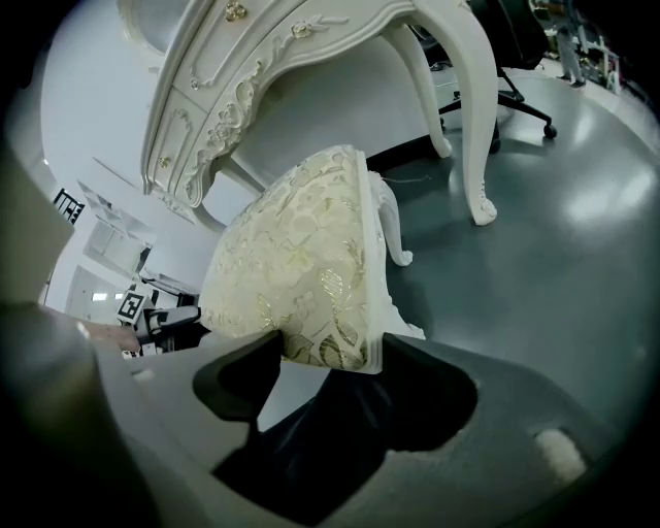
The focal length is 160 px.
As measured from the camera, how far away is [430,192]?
0.54m

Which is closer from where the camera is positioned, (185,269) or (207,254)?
(185,269)

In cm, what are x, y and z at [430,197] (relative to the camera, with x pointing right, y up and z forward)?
(39.3, 24.9, 53.2)

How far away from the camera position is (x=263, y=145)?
0.65 metres

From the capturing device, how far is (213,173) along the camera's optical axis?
428mm

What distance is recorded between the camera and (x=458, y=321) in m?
0.36

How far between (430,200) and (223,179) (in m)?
1.17

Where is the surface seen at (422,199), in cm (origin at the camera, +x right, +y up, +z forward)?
(36.6, 24.5, 55.3)

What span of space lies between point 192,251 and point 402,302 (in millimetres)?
1813

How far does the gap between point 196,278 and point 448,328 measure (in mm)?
1888

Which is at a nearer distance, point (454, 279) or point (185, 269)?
point (454, 279)

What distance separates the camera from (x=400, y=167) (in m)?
0.67

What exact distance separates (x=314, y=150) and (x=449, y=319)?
2.932 feet

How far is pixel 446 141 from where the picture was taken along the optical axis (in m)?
0.48

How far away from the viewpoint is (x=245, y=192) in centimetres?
93.5

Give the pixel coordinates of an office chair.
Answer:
[515, 61]

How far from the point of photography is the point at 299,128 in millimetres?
580
